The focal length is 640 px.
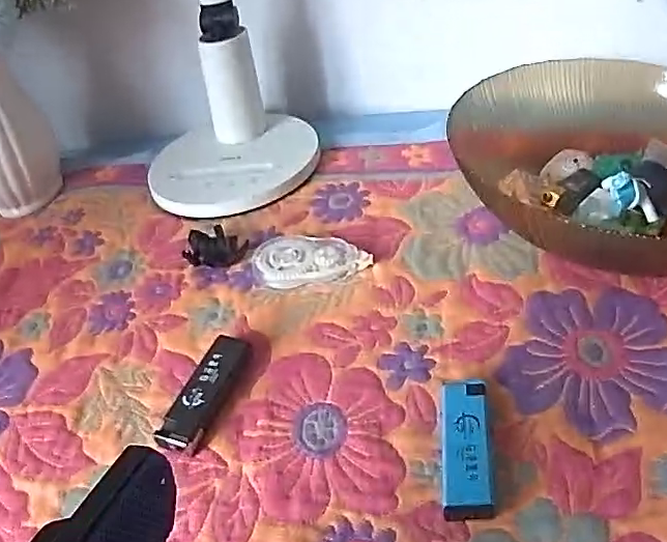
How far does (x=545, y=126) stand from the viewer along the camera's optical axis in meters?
0.517

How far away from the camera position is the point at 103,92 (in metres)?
0.656

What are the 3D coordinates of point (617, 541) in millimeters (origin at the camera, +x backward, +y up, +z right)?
(-254, -126, 127)

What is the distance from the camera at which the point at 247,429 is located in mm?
346

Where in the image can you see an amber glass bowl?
(502, 177)

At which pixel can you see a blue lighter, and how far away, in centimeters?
[466, 450], 29.9 centimeters

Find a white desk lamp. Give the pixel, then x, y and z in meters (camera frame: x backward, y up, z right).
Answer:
[233,166], at (-0.551, 0.090, -0.089)

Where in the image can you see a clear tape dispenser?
[312, 256]

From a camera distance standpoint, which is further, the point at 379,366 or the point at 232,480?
the point at 379,366

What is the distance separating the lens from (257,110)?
57.3 cm

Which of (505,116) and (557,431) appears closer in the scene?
(557,431)

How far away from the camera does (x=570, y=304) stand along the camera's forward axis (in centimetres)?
38.1

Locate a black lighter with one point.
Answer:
(205,379)

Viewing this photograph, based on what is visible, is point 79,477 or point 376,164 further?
point 376,164

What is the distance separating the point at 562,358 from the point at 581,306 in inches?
1.83

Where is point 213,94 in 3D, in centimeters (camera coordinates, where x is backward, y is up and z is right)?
(-55.7, 15.7, -11.1)

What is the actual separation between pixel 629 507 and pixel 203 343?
269mm

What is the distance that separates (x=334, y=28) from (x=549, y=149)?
0.802ft

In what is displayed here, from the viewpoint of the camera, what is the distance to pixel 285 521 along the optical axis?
295 millimetres

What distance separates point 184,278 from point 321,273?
4.15 inches

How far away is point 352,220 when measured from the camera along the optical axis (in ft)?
1.603

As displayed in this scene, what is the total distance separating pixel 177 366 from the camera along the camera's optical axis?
0.392 meters
